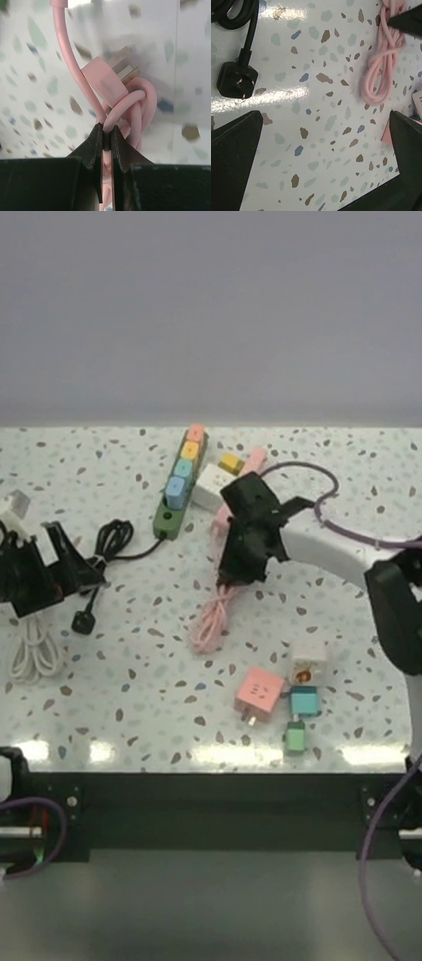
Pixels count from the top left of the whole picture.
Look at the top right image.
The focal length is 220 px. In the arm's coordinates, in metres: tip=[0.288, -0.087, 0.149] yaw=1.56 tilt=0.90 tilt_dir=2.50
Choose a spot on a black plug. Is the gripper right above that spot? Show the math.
Black plug: at (236, 79)
Where the gripper would land: (258, 83)
Gap right in the image ~ -0.029 m
Gap up in the image ~ 0.011 m
Image right, in the arm's axes = (cos(yaw), sin(yaw)) = (cos(1.56), sin(1.56)) = (0.011, 1.000)
Image up, in the arm's axes = (-sin(yaw), cos(yaw)) = (-1.000, 0.011)
Move = gap right * image right + gap up * image up = -0.029 * (0.011, 1.000) + 0.011 * (-1.000, 0.011) = (-0.011, -0.029) m
New position = tip + move = (0.288, -0.087) + (-0.011, -0.029) = (0.277, -0.116) m
Distance to move = sqrt((-0.011)**2 + (-0.029)**2) = 0.031 m
Lined up (within 0.02 m)? 0.031 >= 0.02, so no
